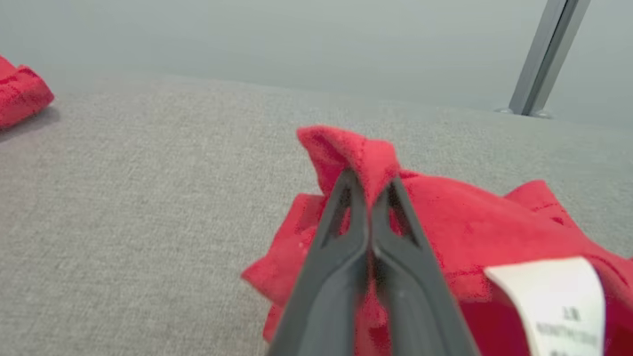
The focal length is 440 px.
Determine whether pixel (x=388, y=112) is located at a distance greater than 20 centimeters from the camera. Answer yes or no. yes
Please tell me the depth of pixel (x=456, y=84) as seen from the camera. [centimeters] 67.1 centimeters
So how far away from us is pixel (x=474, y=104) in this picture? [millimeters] 689 millimeters
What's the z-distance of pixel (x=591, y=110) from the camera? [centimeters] 68.7 centimeters
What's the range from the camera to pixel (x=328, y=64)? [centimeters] 66.4 centimeters
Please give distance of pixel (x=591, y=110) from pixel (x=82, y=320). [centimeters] 77.3 centimeters
